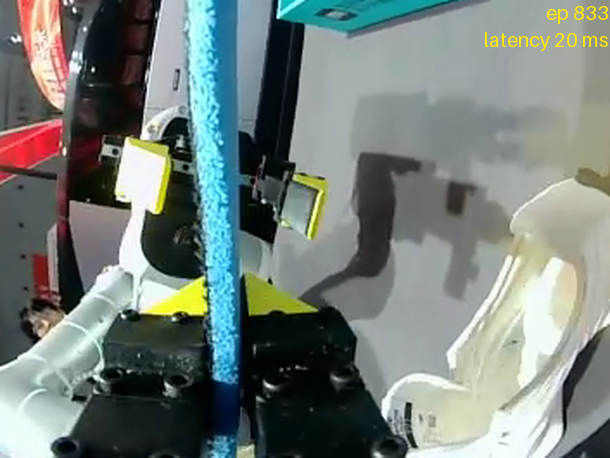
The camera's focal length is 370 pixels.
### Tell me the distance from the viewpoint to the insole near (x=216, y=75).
56 mm.

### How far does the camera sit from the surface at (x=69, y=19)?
4322 mm.

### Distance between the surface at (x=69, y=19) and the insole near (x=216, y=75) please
6560 mm.

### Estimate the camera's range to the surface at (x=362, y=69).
574 mm.

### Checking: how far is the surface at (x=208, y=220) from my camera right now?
68 mm.

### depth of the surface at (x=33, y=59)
4282 mm.

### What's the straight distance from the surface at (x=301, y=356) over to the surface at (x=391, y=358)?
434 mm.

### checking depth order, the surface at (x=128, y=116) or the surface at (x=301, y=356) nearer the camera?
The surface at (x=301, y=356).

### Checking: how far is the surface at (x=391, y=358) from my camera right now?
473 mm.

